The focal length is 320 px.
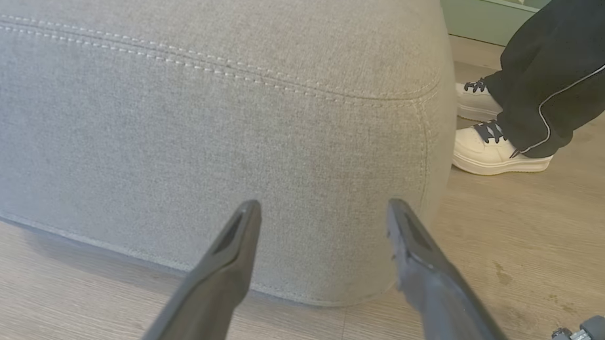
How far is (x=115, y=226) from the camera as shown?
12.54 inches

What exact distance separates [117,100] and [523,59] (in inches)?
28.75

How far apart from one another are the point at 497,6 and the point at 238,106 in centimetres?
148.1

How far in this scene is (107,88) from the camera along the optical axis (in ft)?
0.736

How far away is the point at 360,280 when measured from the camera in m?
0.289

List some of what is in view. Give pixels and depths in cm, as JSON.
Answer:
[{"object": "dark trouser leg", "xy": [583, 43], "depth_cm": 49.5}, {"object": "seat", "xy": [178, 75], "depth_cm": 21.3}]

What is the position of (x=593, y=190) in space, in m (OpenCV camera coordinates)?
(0.680, 0.049, 0.676)

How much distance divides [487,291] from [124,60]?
1.803 ft

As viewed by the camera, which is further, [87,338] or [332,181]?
[87,338]

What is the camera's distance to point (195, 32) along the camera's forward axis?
0.217 m

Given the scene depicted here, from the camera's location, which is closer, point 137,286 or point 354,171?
point 354,171

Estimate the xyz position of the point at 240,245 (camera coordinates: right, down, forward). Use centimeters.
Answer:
(-1.6, 2.0, 8.7)

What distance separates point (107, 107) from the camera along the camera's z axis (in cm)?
23.0

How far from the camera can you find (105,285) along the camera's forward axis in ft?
1.459

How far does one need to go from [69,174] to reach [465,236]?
1.875 ft

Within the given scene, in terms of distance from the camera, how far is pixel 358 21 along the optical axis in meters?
0.238

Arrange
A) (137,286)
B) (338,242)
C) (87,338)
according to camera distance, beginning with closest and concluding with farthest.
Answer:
(338,242), (87,338), (137,286)

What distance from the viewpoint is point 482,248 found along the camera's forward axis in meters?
0.537
